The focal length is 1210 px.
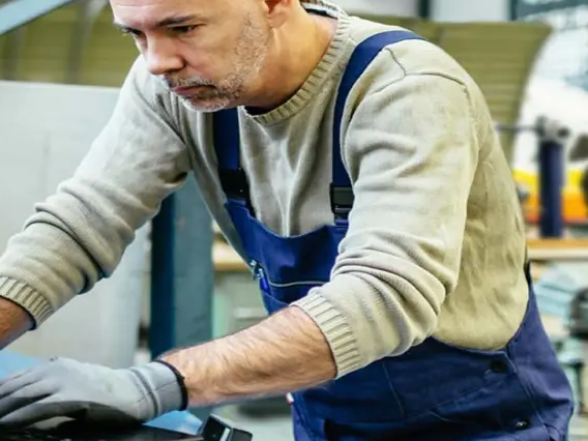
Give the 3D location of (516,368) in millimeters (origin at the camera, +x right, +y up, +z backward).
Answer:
(249, -165, -1368)

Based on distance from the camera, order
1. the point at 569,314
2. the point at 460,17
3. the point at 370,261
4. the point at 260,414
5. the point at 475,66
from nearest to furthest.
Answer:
the point at 370,261
the point at 569,314
the point at 260,414
the point at 475,66
the point at 460,17

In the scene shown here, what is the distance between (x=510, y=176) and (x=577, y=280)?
6.17ft

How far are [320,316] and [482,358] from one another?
30 cm

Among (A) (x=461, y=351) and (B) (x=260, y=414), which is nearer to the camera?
(A) (x=461, y=351)

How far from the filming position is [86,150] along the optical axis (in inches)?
75.9

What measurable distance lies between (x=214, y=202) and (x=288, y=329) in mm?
488

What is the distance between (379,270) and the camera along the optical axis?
1119mm

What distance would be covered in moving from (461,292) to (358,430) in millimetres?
201

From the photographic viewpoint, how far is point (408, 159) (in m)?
1.19

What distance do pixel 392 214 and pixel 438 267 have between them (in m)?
0.07

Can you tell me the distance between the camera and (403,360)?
4.34 ft

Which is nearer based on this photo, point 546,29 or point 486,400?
point 486,400

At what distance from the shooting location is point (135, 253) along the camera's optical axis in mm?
1972

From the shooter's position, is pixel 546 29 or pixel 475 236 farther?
pixel 546 29

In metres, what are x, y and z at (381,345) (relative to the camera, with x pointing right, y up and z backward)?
(0.08, -0.12, -1.13)

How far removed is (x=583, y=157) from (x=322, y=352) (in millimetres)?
6987

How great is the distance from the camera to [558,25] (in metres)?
15.0

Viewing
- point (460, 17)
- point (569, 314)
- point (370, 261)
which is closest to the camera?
point (370, 261)

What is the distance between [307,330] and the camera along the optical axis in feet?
3.64

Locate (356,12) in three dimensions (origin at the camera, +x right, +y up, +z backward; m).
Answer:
(0.41, 1.35, -7.88)

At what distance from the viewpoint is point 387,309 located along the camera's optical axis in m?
1.12

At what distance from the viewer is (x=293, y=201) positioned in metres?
1.36
